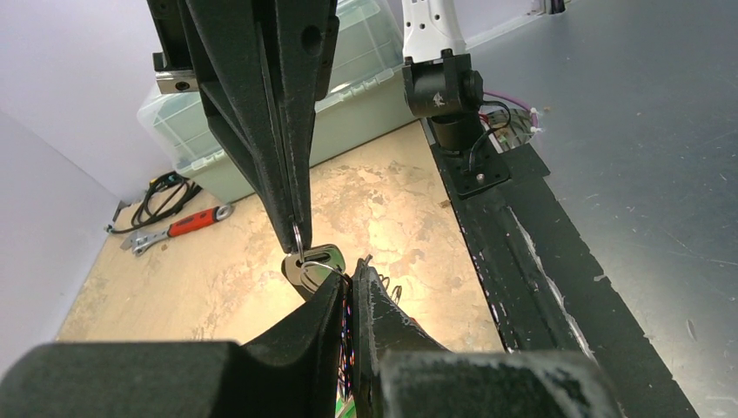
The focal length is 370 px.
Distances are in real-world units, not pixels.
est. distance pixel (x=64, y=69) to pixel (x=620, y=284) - 933 mm.
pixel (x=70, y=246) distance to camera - 753 mm.
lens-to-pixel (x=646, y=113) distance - 450 mm.
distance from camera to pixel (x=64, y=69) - 685 mm.
